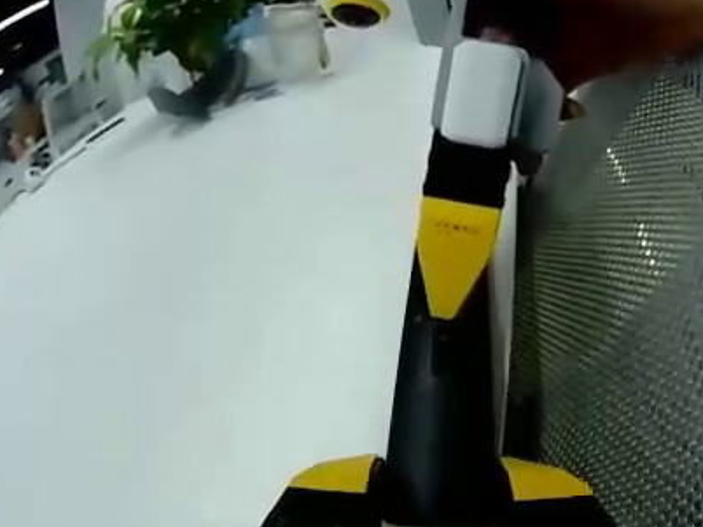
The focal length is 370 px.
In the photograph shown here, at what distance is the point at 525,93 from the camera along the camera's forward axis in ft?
0.303

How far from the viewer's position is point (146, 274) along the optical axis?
0.244 meters

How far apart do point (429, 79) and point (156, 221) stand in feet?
1.276

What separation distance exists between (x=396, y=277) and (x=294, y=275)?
0.191 ft

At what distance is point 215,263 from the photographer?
0.767ft

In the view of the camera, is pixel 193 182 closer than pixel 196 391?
No

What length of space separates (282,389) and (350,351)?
0.036 metres

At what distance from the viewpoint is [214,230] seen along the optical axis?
0.264 metres

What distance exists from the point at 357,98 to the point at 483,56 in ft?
1.252

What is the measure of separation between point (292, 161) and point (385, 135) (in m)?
0.089

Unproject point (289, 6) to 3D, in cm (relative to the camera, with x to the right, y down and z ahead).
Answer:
(-12.5, -39.9, 48.0)

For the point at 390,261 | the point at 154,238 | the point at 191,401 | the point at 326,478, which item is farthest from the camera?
the point at 154,238

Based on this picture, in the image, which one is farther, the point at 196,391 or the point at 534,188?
the point at 534,188

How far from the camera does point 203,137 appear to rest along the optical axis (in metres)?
0.442

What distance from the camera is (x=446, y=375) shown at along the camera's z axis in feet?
0.396

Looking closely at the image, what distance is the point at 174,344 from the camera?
0.189 m

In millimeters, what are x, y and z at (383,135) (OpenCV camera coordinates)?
(26, -119, 332)

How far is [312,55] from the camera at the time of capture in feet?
1.793

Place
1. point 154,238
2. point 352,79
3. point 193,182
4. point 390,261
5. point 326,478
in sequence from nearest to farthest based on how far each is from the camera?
point 326,478 < point 390,261 < point 154,238 < point 193,182 < point 352,79

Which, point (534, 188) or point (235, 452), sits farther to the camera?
point (534, 188)

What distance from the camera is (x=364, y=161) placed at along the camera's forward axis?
296 millimetres

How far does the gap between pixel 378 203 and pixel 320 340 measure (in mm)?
110

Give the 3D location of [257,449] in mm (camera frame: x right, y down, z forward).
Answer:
(-43, 74, 137)
